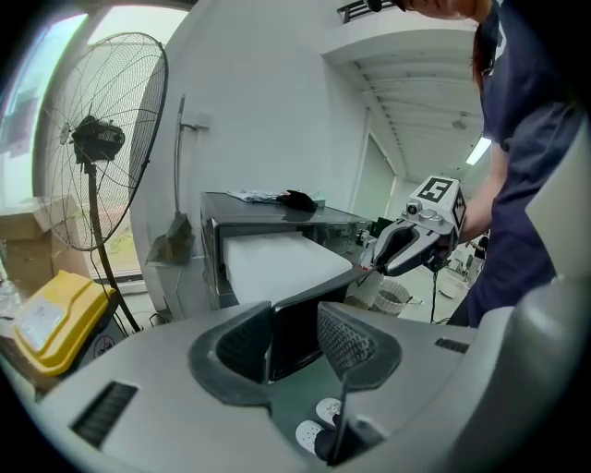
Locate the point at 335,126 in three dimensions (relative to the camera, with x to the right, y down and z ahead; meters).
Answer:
(0.471, -1.258, 1.350)

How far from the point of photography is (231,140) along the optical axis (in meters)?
0.74

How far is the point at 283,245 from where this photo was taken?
0.742 ft

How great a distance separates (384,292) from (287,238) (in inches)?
70.72

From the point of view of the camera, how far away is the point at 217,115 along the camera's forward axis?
0.61 m

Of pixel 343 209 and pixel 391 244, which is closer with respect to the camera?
pixel 391 244

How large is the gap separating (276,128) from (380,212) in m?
4.14

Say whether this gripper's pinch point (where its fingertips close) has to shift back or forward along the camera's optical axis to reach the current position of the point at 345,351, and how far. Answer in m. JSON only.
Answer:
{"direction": "back", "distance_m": 0.035}

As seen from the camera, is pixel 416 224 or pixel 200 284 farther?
pixel 200 284

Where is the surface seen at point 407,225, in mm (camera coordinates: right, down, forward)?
(200, -15, 209)

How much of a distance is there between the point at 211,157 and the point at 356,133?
202.7 centimetres

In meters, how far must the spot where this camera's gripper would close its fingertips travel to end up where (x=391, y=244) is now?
0.20

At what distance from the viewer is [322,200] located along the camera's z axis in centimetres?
65.0

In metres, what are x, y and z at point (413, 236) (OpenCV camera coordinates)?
(0.196, 0.004, 0.192)

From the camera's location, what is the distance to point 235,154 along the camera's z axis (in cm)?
78.9

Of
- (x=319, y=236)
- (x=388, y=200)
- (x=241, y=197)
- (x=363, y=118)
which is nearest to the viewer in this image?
(x=319, y=236)

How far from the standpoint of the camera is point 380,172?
305.4 cm

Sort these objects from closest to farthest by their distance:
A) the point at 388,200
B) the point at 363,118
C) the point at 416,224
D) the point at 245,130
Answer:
1. the point at 416,224
2. the point at 245,130
3. the point at 363,118
4. the point at 388,200

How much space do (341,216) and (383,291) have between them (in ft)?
5.13

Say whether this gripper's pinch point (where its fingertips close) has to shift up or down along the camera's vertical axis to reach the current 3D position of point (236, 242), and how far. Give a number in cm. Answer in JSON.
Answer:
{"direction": "up", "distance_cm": 4.1}

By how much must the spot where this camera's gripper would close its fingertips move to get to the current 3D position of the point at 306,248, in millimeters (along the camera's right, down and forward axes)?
(10, -31, 116)

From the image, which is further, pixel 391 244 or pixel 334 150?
pixel 334 150

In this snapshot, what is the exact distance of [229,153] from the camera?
0.76 meters

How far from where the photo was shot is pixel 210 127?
0.62m

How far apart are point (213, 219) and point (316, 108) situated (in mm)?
1518

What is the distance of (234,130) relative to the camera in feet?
2.37

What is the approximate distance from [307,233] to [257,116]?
0.97 meters
